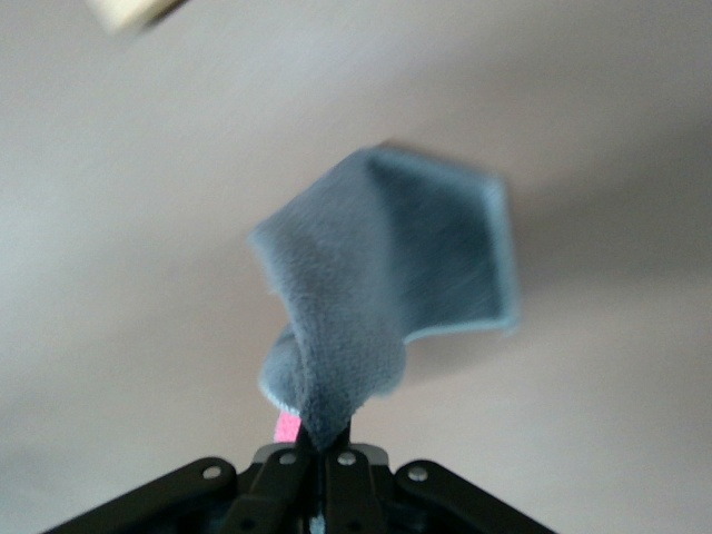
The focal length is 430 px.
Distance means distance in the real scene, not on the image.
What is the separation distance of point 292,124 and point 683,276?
22.6cm

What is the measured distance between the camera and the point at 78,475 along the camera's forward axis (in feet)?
1.487

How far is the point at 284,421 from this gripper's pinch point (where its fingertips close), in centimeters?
5.7

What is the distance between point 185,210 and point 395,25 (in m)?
0.164

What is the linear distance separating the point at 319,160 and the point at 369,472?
171 mm

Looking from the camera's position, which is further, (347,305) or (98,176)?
(98,176)

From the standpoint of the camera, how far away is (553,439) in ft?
0.987

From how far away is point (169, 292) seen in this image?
305 mm

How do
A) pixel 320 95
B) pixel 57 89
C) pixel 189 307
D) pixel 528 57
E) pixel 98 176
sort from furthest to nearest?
pixel 189 307 → pixel 98 176 → pixel 57 89 → pixel 320 95 → pixel 528 57

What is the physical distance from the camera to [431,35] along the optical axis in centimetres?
19.9

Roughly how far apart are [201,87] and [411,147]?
0.117 metres

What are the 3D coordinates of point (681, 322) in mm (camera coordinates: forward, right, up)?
(241, 182, -30)

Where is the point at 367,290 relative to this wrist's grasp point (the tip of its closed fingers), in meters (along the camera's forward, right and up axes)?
(-0.017, 0.014, 0.052)

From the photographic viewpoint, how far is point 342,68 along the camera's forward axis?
0.213 meters

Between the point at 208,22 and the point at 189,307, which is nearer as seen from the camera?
the point at 208,22

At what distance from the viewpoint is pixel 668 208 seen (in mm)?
214

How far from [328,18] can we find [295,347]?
0.160 m

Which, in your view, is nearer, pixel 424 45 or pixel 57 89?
pixel 424 45

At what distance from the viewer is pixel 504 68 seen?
19.9 centimetres

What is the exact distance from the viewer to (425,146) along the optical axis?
22.3 centimetres

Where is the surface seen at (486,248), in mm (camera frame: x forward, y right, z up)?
(225, 67, 11)

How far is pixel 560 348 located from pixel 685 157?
0.124 m

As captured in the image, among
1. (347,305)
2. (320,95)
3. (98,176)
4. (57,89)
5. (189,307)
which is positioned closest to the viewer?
(347,305)

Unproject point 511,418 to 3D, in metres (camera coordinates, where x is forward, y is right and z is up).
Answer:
(0.299, 0.106, -0.105)

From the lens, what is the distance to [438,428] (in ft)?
1.040

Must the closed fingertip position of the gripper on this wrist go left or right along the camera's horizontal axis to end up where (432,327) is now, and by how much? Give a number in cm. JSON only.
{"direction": "right", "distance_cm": 5.3}

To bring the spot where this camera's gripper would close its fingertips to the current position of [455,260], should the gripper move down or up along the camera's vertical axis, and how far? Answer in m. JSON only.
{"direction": "up", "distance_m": 0.064}
